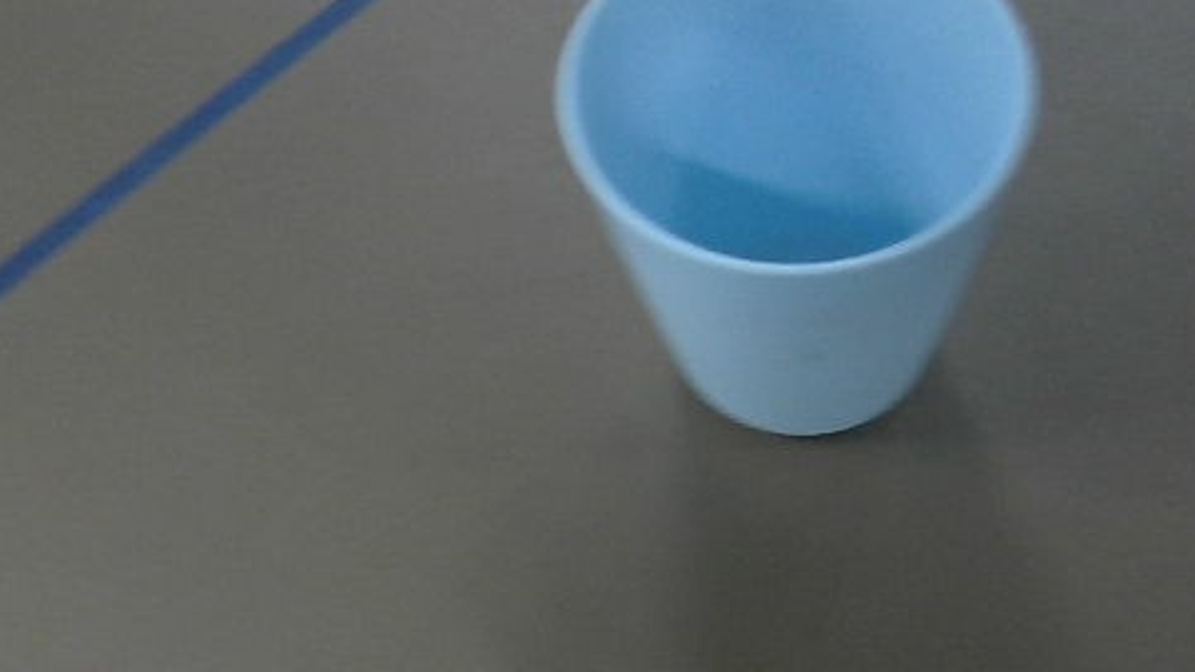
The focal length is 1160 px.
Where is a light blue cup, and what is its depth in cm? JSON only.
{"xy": [797, 88], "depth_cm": 24.0}
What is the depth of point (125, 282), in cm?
32.3
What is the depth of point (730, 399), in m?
0.251
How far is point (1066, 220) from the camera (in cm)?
26.5
